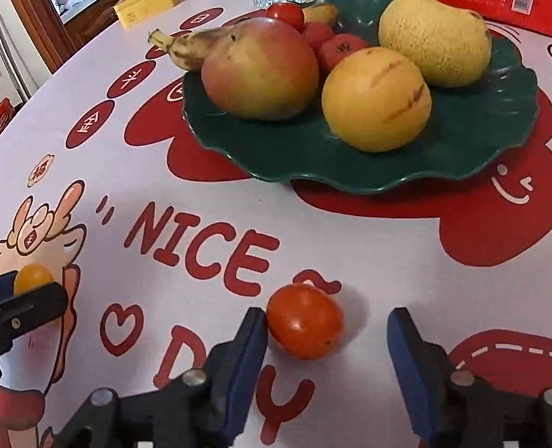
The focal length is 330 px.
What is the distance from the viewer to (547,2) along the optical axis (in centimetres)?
17.9

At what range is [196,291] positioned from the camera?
148mm

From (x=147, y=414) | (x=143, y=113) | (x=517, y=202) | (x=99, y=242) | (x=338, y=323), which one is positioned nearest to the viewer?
(x=147, y=414)

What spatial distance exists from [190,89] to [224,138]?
2.24 inches

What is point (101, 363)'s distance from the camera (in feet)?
0.458

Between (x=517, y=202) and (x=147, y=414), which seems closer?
(x=147, y=414)

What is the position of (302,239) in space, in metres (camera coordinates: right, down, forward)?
(0.012, 0.007, 0.150)

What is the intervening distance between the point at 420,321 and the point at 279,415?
6.9cm

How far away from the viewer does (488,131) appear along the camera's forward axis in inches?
5.43

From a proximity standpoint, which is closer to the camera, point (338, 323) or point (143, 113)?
point (338, 323)

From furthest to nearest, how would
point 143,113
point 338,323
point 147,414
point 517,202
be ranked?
point 143,113 > point 517,202 > point 338,323 > point 147,414

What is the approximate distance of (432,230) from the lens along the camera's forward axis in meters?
0.137

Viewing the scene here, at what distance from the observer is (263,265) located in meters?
0.148

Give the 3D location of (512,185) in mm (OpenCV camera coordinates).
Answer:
(124, -22, 138)

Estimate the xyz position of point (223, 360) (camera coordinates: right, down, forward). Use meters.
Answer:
(-0.016, 0.039, 0.088)

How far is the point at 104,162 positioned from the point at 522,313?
28.0cm

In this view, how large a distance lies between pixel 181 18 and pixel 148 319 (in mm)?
408

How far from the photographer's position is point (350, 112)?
132 millimetres

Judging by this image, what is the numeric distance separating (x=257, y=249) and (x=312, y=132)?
72mm

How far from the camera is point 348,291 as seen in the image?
0.433ft

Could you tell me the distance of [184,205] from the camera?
0.586ft

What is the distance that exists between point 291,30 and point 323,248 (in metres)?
0.119
